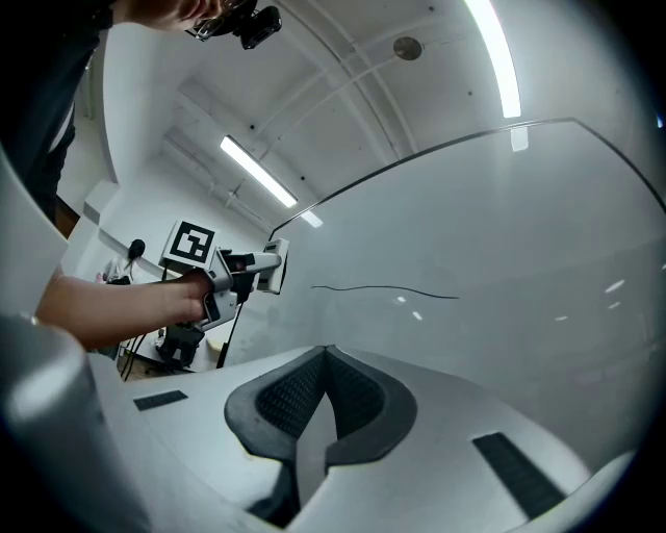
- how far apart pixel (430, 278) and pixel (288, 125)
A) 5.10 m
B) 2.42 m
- B
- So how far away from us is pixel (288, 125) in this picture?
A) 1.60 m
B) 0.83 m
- A
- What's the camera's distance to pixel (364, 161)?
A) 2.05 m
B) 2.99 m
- A
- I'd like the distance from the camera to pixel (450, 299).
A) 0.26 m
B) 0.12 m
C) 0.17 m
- C
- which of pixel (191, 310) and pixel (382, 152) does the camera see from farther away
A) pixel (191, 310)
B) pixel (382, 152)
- B
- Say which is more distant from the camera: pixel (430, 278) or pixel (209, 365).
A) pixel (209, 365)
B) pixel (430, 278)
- A
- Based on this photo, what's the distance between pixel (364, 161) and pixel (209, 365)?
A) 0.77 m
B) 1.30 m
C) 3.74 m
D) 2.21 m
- C
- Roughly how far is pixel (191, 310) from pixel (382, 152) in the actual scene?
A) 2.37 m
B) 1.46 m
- A
